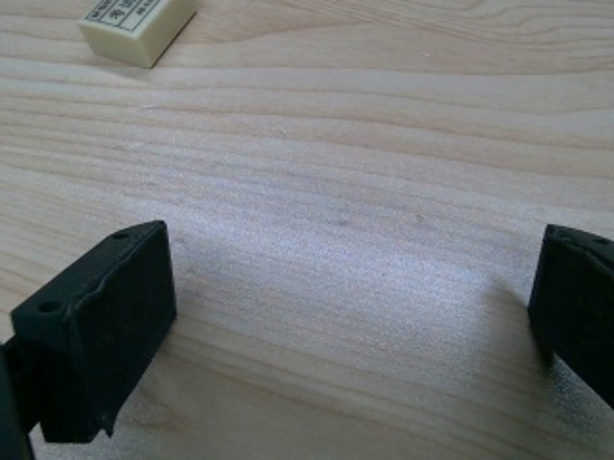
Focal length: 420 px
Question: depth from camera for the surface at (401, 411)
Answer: 9.1 cm

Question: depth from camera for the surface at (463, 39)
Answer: 14.3 cm

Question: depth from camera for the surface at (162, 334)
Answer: 9.2 cm

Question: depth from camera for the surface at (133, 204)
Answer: 11.5 cm

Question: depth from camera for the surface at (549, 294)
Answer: 8.3 cm

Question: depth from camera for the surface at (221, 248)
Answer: 10.9 cm

